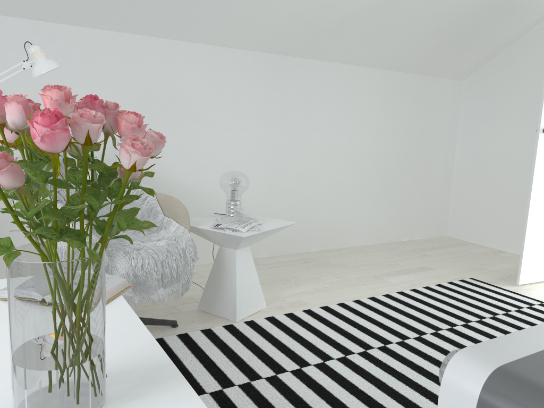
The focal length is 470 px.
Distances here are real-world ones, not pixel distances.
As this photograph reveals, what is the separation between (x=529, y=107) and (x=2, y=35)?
416 centimetres

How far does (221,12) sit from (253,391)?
7.72 feet

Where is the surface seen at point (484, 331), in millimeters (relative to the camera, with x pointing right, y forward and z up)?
(1178, 2608, -704)

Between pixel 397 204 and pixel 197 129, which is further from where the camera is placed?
pixel 397 204

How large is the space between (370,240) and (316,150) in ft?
3.60

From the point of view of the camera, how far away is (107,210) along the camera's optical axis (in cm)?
255

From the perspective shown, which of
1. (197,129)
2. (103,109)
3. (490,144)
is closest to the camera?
(103,109)

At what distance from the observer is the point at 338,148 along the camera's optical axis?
4.12m

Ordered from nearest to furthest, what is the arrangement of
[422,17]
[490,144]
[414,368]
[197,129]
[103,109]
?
[103,109] < [414,368] < [197,129] < [422,17] < [490,144]

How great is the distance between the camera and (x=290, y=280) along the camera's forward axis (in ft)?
10.9

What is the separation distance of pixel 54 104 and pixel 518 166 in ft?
14.6

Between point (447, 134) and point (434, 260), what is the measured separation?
1.47 metres

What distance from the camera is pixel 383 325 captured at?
2621 millimetres

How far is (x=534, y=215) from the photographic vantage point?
338 centimetres

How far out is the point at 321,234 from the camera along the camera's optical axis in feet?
13.7

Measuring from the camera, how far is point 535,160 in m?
3.29

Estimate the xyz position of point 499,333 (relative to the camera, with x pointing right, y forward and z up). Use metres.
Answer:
(1.24, 2.58, -0.71)

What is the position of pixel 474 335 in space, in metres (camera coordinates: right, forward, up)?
(1.09, 2.54, -0.71)

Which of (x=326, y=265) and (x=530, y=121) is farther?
(x=530, y=121)

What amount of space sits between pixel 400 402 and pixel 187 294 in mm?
1530

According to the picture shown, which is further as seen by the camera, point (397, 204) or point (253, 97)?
point (397, 204)

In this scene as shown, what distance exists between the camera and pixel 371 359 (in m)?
2.22

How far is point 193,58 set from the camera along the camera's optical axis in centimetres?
333
